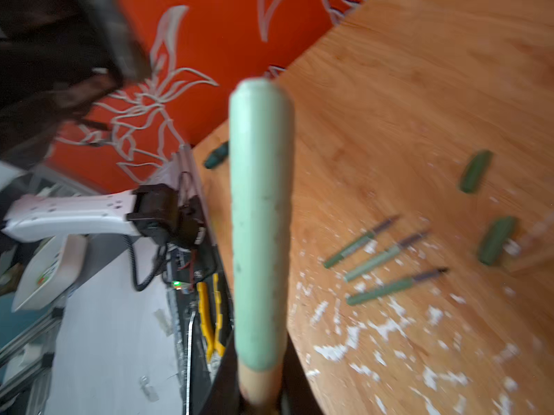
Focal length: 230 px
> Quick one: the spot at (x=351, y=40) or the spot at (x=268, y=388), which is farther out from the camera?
the spot at (x=351, y=40)
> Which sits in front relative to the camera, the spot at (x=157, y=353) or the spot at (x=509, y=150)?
the spot at (x=509, y=150)
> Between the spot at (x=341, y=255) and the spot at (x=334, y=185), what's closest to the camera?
the spot at (x=341, y=255)
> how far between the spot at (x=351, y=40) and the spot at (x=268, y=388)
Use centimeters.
66.1 cm
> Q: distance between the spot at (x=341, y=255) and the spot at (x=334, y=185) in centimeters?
11.7 cm
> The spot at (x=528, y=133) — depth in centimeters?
31.7 cm
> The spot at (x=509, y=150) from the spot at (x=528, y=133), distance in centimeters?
2.9 cm
